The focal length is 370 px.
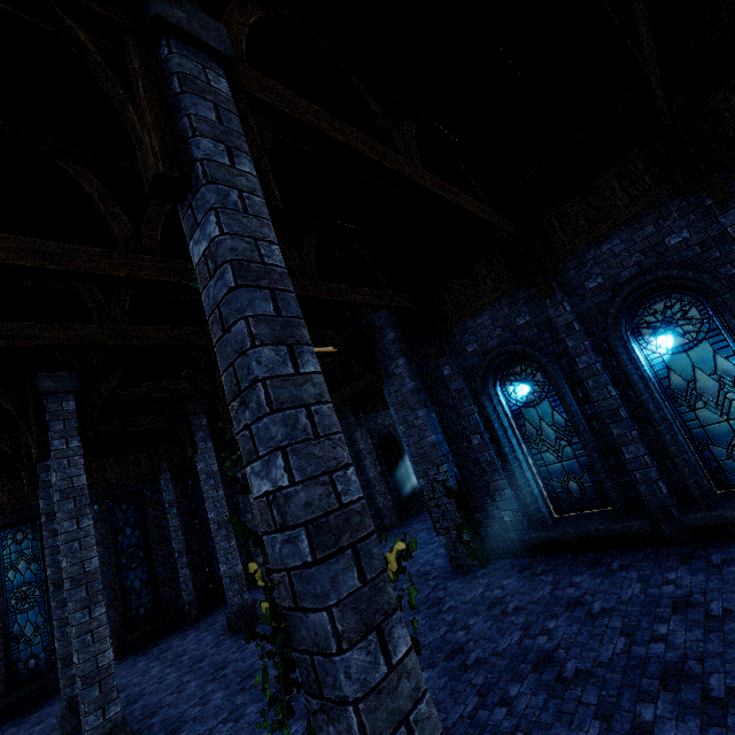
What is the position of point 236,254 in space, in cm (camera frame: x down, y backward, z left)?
(-70, -228, 82)

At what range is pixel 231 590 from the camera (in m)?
11.2

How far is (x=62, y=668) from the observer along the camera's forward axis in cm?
830

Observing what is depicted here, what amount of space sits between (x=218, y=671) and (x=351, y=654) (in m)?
9.64

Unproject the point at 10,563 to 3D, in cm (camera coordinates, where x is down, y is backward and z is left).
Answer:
(639, -1200, 1164)

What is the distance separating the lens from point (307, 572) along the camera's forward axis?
1.81m

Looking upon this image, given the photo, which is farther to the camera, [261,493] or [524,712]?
[524,712]

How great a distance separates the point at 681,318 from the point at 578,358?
1.84m

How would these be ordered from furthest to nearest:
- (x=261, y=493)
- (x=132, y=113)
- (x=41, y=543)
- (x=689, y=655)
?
(x=41, y=543), (x=689, y=655), (x=132, y=113), (x=261, y=493)

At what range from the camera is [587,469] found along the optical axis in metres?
8.12

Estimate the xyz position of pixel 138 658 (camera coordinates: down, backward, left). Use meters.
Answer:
(9.44, -11.91, 7.43)

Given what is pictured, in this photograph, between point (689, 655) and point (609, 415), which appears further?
point (609, 415)

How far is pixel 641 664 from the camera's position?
14.4ft

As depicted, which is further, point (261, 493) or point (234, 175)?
point (234, 175)

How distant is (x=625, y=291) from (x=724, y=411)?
8.95 feet

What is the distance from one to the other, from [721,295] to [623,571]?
16.5 ft

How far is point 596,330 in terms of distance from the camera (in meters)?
7.53

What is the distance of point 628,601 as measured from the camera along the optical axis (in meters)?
5.68

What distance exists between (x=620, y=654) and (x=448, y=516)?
5.06m

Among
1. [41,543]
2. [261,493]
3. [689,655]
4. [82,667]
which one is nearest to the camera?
[261,493]

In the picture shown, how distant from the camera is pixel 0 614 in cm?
1125

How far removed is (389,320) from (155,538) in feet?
42.0

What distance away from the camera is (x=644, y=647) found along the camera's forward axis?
4633 millimetres
